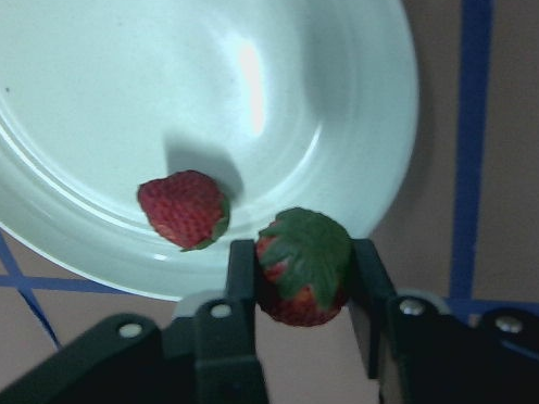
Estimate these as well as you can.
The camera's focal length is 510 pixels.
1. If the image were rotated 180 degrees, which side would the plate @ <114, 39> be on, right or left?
Right
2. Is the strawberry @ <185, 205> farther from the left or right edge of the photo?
Right
